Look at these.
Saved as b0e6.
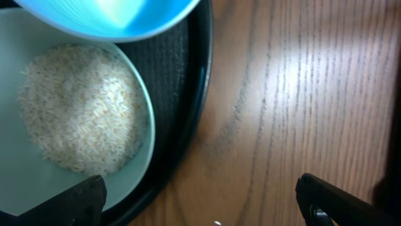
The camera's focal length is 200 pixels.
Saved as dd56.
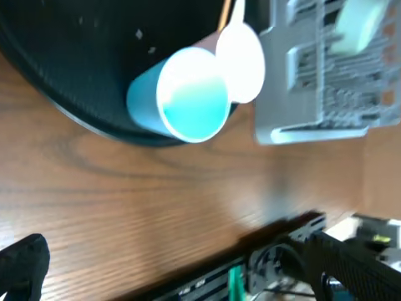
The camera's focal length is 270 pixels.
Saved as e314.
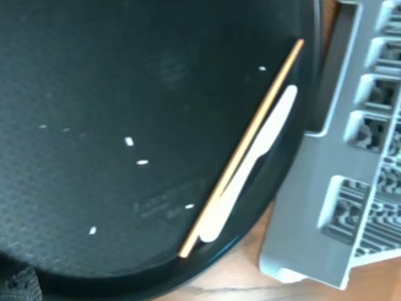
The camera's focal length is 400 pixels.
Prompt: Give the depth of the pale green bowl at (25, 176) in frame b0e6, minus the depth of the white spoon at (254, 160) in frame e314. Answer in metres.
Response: -0.260

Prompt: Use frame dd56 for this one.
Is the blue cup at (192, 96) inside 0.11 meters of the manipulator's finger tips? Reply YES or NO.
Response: NO

